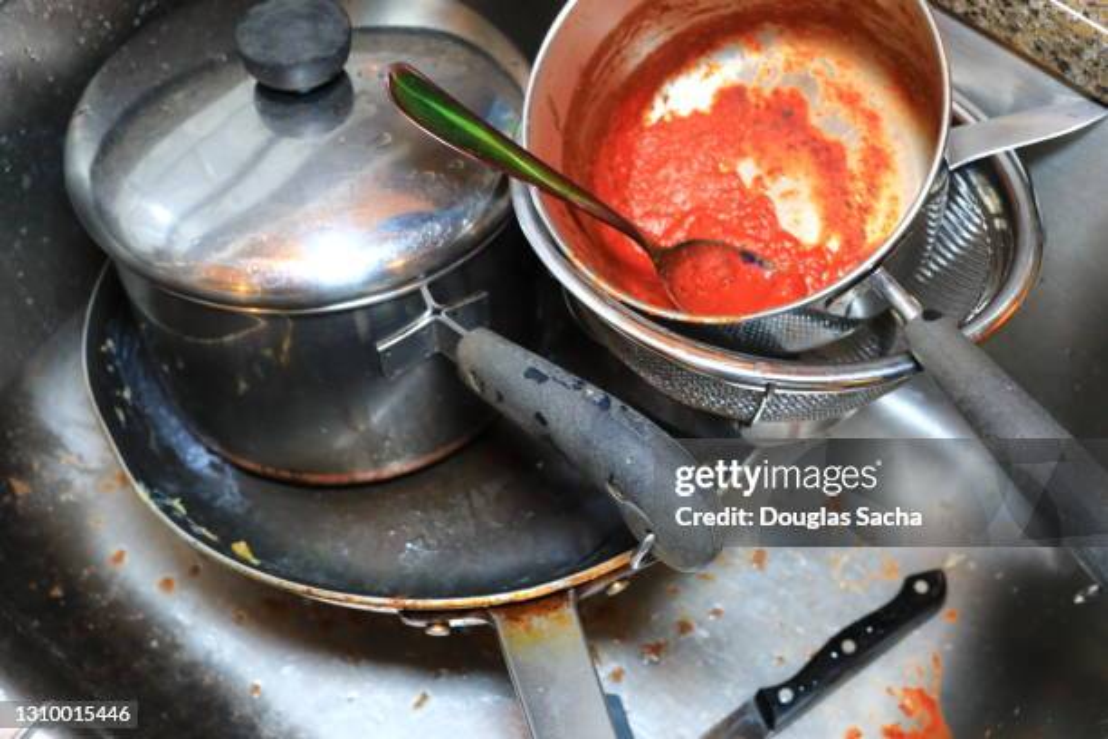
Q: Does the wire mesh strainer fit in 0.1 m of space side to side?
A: no
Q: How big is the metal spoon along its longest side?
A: approximately 0.161 m
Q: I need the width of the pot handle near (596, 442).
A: approximately 0.030 m
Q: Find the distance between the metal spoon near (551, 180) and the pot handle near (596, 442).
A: approximately 0.103 m
